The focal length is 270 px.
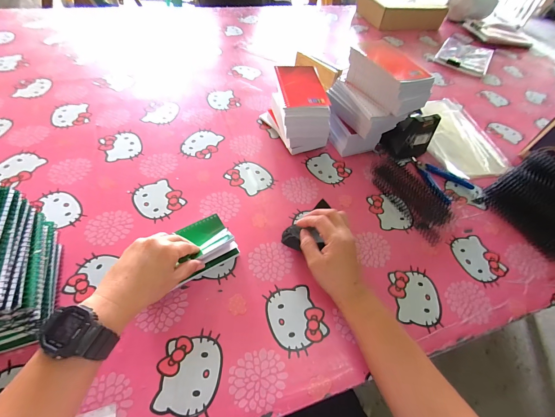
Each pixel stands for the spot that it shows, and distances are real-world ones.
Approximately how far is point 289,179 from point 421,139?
0.915 ft

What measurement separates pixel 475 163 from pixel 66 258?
2.534 ft

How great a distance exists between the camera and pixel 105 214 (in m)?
0.43

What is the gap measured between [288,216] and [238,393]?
255mm

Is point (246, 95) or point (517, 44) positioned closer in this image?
point (246, 95)

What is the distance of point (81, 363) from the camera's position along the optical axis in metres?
0.23

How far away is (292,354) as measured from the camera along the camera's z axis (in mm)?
336

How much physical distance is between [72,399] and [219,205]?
0.29 meters

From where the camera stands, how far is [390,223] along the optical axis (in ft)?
1.53

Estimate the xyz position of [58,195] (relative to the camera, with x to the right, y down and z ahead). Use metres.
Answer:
(-0.362, -0.021, 0.443)

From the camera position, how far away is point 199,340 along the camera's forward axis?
336 millimetres

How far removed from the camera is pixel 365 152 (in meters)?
0.57

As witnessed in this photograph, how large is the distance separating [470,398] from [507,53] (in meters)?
1.35

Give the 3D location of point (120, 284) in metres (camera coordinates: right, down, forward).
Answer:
(-0.162, 0.078, 0.276)

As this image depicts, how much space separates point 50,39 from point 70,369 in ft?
3.04

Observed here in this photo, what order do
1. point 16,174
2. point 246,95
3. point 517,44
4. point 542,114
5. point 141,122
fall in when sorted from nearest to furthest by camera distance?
point 16,174 < point 141,122 < point 246,95 < point 542,114 < point 517,44

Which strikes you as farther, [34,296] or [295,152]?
[295,152]

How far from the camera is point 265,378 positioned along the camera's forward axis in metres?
0.32

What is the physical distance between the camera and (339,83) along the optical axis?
0.53 meters

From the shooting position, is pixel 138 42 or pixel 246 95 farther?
pixel 138 42

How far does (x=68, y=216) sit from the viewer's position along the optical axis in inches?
16.42

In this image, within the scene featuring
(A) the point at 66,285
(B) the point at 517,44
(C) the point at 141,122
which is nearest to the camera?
(A) the point at 66,285

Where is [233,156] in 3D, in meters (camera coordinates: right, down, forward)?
(-0.087, -0.104, 0.532)
